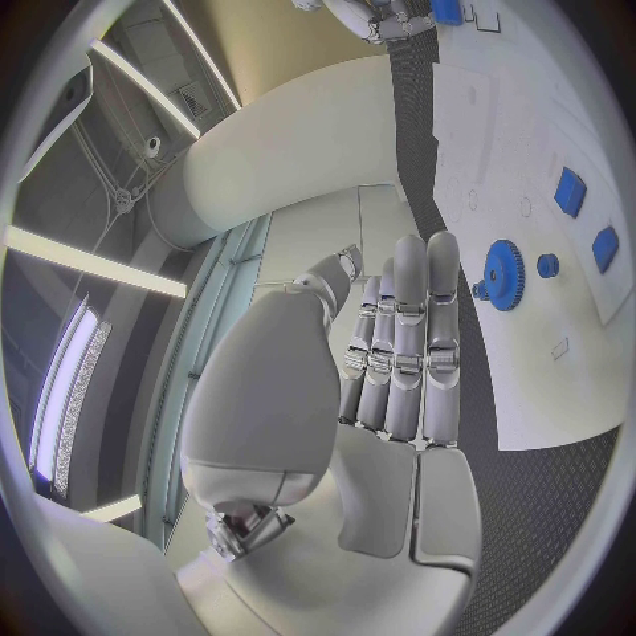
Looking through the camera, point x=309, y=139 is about 0.9 m away.
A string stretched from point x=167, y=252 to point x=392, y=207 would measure 2.2 m.
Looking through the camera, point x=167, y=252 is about 1.5 m away.
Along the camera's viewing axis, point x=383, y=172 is 1.1 m out.
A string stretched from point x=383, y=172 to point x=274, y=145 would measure 0.8 m.
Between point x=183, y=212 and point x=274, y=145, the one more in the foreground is point x=274, y=145.
